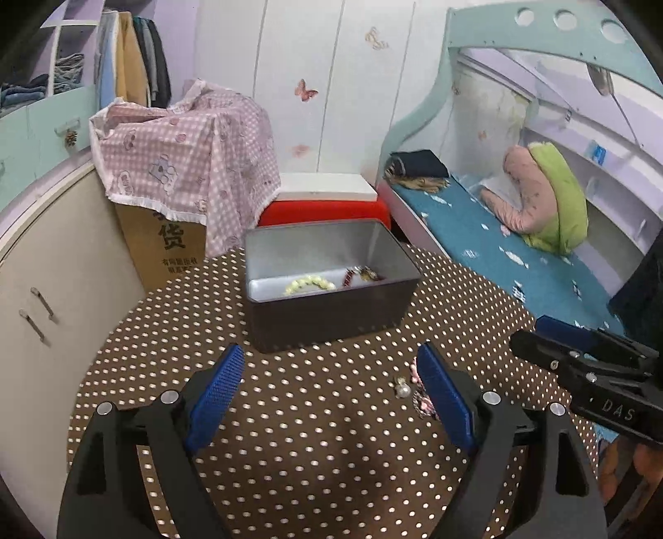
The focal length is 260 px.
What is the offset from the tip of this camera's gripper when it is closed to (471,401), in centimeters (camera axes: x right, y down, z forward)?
(4.6, 0.6, -6.1)

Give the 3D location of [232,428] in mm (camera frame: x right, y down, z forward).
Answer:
(-76, 114, 159)

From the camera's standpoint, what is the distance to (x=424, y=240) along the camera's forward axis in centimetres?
108.5

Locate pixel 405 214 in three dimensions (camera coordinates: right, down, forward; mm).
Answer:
(368, -319, 1230)

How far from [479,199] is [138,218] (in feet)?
5.849

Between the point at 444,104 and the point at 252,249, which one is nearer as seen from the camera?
the point at 252,249

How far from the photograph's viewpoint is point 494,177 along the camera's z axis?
127.3 centimetres

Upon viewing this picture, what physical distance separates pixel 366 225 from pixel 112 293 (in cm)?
91.7

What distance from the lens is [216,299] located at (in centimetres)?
25.3

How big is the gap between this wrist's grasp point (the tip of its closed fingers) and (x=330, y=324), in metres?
0.081

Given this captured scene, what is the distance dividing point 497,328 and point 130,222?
104.9 centimetres

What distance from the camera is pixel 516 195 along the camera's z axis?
3.741ft

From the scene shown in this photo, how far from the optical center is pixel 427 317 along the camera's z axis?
26.5cm

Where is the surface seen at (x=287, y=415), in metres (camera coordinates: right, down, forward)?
(-0.035, 0.105, 0.175)

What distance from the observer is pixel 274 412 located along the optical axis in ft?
0.574

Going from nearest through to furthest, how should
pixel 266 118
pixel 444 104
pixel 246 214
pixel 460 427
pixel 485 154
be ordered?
1. pixel 460 427
2. pixel 246 214
3. pixel 266 118
4. pixel 444 104
5. pixel 485 154

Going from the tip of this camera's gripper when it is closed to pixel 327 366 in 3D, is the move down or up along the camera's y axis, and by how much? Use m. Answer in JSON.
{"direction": "down", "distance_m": 0.041}

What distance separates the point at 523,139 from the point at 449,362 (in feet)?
7.063

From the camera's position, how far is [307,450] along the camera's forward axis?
0.510 feet

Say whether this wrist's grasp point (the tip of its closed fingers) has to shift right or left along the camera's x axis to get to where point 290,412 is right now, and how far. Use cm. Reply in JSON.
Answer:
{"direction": "left", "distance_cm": 3.2}

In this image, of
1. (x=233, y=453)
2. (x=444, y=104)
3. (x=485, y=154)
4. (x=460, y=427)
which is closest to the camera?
(x=460, y=427)

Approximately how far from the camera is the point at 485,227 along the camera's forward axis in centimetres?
112.2

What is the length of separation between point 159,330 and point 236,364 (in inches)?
6.70

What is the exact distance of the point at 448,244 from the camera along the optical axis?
3.109 ft

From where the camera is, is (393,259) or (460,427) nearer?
(460,427)

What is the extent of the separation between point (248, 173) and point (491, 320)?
0.921m

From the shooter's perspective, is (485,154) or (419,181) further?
(485,154)
